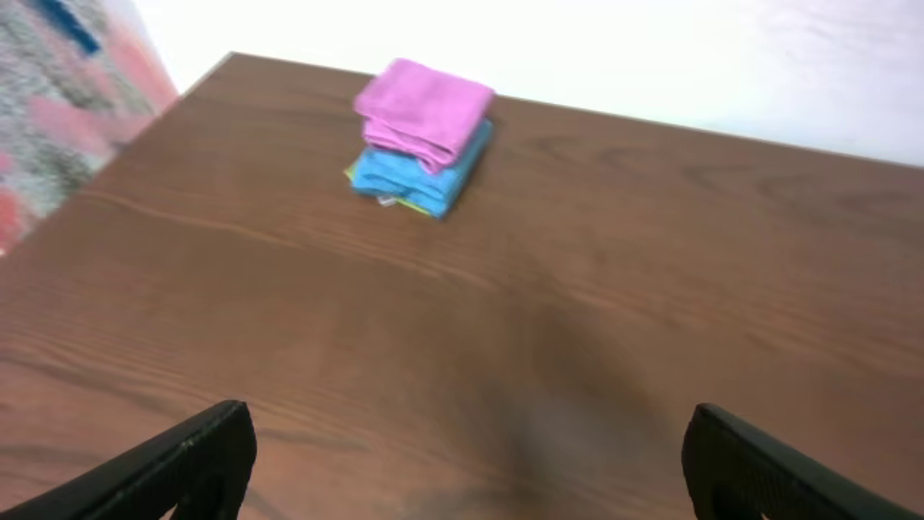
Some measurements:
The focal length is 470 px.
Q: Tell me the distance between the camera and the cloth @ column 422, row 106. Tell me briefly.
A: It's roughly 51.2 centimetres from the lens.
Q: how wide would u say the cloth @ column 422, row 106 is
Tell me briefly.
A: 12.9 centimetres
